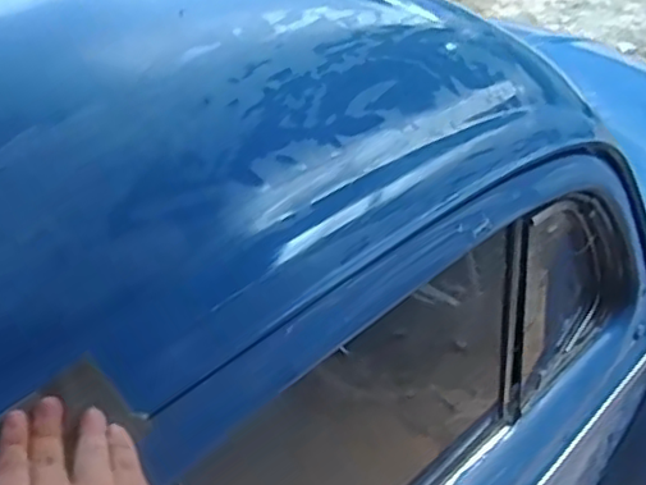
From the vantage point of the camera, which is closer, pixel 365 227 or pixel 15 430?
pixel 15 430

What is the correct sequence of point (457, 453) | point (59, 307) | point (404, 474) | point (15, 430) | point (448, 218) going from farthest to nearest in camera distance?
point (404, 474) > point (457, 453) > point (448, 218) > point (59, 307) > point (15, 430)

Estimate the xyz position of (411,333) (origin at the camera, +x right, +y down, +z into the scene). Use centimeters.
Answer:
(29.1, 31.0, 249.8)

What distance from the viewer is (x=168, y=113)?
543mm

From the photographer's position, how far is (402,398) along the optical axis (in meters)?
2.406

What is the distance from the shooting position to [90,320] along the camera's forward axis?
459 mm

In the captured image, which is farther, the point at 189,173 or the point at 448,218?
the point at 448,218

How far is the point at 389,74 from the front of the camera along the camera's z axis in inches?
26.69

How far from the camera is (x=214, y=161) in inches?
21.11

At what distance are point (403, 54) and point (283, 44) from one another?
0.125m

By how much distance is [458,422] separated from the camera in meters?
2.069

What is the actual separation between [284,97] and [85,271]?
0.758 ft

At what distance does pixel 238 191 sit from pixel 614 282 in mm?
640

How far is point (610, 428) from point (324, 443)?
96.6 cm

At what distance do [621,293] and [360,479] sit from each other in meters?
1.152

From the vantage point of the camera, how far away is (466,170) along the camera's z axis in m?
0.661

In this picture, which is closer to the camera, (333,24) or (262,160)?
(262,160)

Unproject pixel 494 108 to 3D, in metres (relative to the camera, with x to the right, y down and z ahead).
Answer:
(0.154, -0.122, 0.721)

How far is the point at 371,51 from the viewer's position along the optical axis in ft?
2.243

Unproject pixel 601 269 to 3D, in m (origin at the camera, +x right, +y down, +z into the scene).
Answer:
(0.344, 0.038, 0.975)

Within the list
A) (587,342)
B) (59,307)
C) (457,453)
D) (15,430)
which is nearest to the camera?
(15,430)

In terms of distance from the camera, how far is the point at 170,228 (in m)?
0.492

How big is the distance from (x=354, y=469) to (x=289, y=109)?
1.559 m
